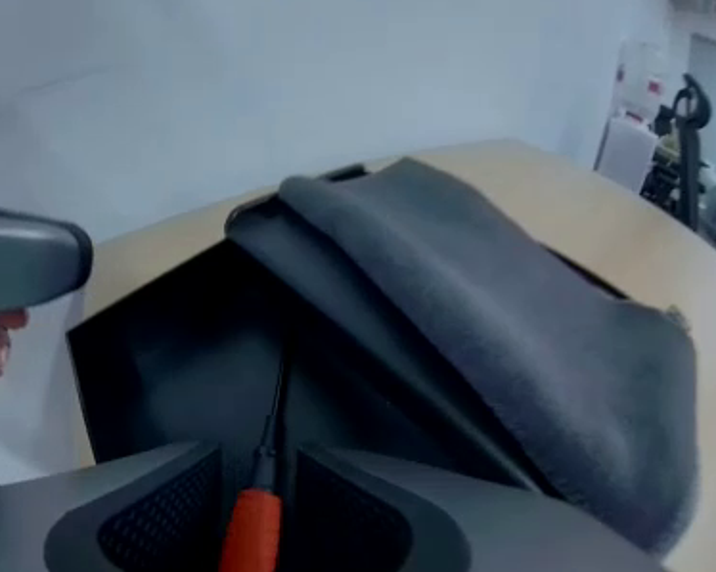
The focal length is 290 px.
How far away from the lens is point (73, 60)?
17.9 centimetres

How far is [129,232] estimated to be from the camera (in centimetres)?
32.9

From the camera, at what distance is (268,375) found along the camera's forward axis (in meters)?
0.171

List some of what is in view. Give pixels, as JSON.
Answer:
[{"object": "open black drawer", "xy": [154, 356]}, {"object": "screwdriver", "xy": [249, 551]}]

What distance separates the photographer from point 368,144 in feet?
1.707

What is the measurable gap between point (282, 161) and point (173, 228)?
7.99 inches

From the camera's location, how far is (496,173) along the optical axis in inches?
20.93

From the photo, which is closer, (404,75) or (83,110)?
(83,110)

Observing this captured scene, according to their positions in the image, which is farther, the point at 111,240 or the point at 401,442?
the point at 111,240

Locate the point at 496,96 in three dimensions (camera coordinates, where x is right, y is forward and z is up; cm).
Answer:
(37.5, 67.6, 46.6)

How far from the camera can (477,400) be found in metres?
0.113

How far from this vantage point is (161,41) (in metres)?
0.238

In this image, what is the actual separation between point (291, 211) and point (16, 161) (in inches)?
14.85

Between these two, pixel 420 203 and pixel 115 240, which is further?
pixel 115 240

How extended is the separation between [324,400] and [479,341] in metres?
0.094

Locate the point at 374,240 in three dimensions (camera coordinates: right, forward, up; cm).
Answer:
(0.9, 16.1, 2.5)

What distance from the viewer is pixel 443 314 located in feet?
0.422

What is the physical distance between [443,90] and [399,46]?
150 millimetres
